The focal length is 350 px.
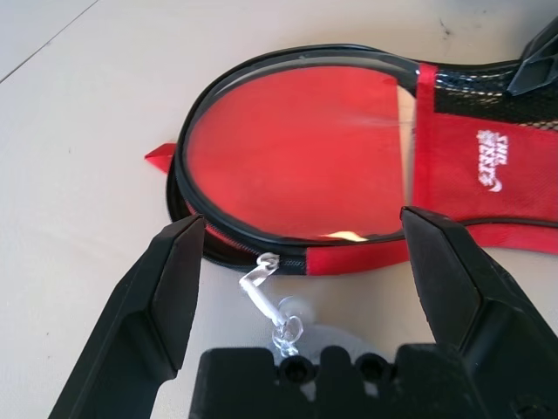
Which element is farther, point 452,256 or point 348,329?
point 348,329

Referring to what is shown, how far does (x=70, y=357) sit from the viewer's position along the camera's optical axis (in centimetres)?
18.3

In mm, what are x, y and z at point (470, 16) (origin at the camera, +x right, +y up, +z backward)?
(148, 152, -265)

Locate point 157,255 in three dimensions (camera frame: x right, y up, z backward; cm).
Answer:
(-3.3, -1.2, -9.3)

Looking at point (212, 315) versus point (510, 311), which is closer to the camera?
point (510, 311)

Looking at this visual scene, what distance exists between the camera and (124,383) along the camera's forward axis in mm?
72

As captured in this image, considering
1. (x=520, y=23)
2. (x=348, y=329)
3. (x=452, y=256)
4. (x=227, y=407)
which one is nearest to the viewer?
(x=227, y=407)

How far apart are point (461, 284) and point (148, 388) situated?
0.260 ft

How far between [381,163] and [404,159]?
1.4 cm

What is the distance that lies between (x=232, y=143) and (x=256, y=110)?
30 mm

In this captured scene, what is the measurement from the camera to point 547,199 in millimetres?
174

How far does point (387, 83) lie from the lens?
22.3cm

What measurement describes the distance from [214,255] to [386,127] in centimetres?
12.7

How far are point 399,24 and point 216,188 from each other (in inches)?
7.92

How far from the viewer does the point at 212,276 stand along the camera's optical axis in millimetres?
196

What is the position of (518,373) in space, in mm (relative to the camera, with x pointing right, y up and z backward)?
(47, -32, -67)

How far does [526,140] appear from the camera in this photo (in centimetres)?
19.1

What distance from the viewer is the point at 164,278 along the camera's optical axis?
86mm

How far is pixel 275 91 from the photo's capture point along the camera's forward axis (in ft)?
0.763

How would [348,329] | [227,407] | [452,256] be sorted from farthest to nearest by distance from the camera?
1. [348,329]
2. [452,256]
3. [227,407]

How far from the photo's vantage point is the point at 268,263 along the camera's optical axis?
0.178 m

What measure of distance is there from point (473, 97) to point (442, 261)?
0.547 ft

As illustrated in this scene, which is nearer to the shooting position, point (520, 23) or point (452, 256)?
point (452, 256)
